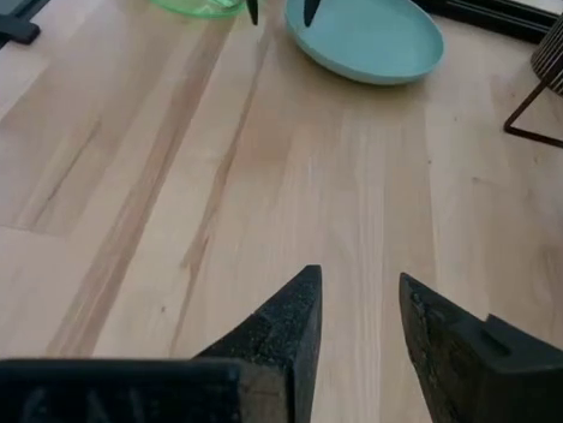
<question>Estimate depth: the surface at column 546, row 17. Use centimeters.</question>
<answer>55.7 cm</answer>
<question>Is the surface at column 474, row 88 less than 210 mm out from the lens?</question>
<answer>no</answer>
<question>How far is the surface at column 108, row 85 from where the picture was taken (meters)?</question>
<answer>0.375 m</answer>
